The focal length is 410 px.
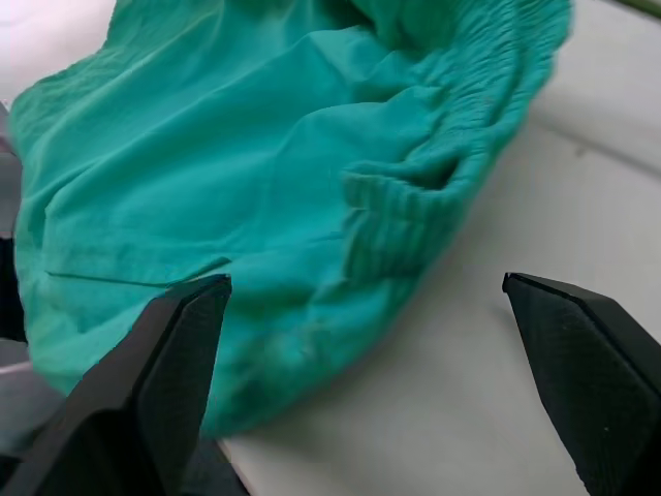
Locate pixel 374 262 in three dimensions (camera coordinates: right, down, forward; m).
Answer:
(0.011, 0.003, 0.093)

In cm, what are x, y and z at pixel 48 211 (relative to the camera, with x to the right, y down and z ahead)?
(-11.4, -1.5, 16.4)

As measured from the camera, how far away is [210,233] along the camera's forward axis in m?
0.142

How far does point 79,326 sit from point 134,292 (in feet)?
0.084

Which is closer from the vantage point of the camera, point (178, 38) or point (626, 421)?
point (626, 421)

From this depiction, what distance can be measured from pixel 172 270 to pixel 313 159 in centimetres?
6.1

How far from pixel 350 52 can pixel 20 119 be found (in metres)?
0.192

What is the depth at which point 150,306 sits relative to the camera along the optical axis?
7.8cm

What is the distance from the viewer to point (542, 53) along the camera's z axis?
0.100 meters

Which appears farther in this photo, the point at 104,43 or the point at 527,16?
the point at 104,43

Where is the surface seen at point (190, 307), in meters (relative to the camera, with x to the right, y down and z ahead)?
(-0.026, 0.011, 0.077)

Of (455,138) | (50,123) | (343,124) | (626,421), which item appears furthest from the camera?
(50,123)

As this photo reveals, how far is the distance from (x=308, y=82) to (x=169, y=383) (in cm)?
13.3

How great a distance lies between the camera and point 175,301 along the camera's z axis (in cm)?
7.8

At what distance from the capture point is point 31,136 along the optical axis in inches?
8.54

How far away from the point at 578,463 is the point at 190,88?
209mm

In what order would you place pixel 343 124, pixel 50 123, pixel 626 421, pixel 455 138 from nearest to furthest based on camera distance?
pixel 626 421
pixel 455 138
pixel 343 124
pixel 50 123

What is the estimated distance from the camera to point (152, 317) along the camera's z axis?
7.4cm

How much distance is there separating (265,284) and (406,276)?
39 mm

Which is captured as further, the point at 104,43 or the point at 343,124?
the point at 104,43

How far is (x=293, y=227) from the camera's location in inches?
5.29

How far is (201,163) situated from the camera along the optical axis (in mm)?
157

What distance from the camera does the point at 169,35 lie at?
0.230 m
